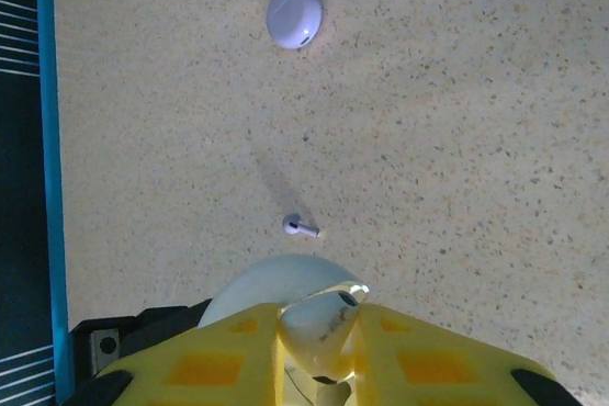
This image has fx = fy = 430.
Does moving the round lavender case @ (294, 15) to where the white earbud is mean moving it farther from the camera or closer to the camera?
Closer
Which side should the gripper move toward to decrease its distance from the round lavender case @ (294, 15)?
Left
Compared with the white earbud, is the round lavender case @ (294, 15) down or up in the picture?
Up
